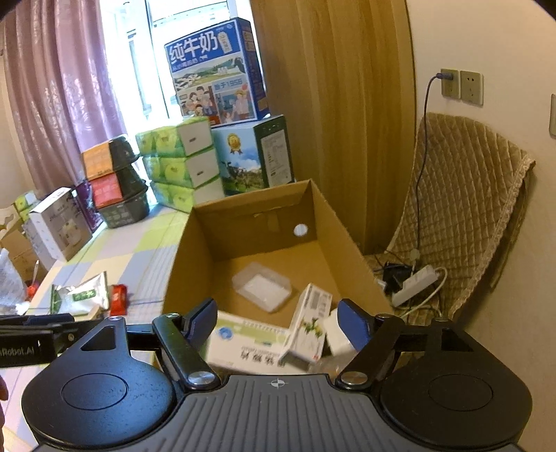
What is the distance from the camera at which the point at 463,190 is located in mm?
528

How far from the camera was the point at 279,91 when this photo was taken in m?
0.654

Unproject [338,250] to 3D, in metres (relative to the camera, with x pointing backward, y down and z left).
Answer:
(-0.352, 0.014, -0.084)

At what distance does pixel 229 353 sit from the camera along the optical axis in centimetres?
25.1

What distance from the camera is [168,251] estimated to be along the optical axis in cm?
56.1

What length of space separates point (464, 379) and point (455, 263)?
0.686 m

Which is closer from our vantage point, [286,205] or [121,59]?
[286,205]

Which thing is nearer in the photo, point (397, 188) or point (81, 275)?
point (81, 275)

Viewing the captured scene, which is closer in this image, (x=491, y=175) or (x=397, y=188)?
(x=491, y=175)

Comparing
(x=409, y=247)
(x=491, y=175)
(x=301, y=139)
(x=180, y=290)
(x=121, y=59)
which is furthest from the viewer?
(x=121, y=59)

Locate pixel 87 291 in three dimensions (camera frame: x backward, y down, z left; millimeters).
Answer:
(-430, 105, 398)

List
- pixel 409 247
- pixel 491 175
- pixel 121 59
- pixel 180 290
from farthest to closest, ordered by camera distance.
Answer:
pixel 121 59, pixel 409 247, pixel 491 175, pixel 180 290

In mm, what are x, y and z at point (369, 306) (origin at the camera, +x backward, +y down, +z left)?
(-252, 68, -96)

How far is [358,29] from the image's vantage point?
21.77 inches

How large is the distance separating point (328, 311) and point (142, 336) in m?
0.281

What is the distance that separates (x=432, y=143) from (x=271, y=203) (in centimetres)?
53.2

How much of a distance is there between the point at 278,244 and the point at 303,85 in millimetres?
483

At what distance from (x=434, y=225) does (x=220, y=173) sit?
637 mm

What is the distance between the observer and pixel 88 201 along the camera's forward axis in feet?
2.204

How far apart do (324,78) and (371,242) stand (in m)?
0.647

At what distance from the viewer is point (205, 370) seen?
5.9 cm

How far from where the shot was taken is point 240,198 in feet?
1.408

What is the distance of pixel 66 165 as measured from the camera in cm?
131.3
